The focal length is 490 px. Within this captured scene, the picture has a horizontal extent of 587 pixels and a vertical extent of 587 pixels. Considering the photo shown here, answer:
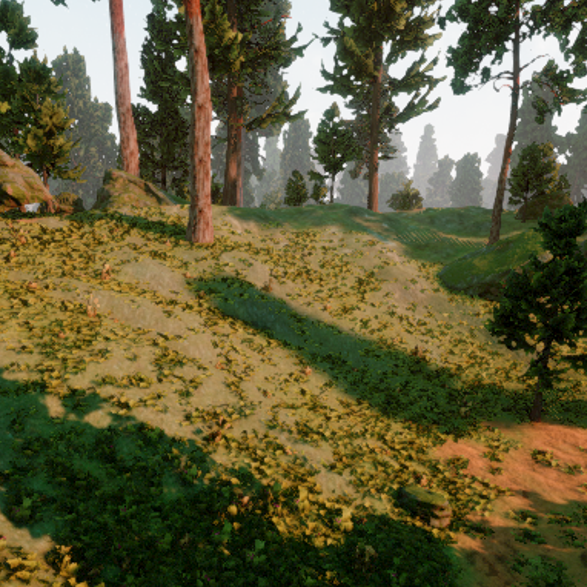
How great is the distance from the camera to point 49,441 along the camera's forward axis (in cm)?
1196

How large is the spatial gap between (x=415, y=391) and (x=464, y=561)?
10119 mm

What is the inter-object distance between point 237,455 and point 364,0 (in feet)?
168

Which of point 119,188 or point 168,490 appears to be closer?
point 168,490

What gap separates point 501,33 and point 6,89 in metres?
38.6

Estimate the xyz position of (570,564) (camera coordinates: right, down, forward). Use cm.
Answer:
(733, 731, 1332)

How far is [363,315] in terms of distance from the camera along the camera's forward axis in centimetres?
2883

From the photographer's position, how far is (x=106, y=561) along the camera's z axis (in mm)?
9226

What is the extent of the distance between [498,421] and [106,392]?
16156 mm

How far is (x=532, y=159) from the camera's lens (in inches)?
1784

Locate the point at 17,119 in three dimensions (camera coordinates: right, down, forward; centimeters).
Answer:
(-2135, -1325, 3751)

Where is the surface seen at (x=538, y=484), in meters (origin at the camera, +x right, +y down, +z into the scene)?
(8.17, 6.57, 17.06)

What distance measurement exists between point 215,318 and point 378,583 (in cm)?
1331

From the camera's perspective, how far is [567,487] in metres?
16.9

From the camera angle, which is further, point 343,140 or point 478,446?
point 343,140

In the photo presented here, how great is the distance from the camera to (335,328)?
26223 mm

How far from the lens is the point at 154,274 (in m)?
23.7

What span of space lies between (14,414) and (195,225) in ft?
62.6

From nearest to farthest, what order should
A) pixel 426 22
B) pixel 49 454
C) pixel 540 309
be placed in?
pixel 49 454, pixel 540 309, pixel 426 22

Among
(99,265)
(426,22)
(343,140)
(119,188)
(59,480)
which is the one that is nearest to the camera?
(59,480)

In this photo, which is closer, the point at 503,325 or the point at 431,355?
the point at 503,325

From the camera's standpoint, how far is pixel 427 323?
29.9 metres

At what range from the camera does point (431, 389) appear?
76.3 ft
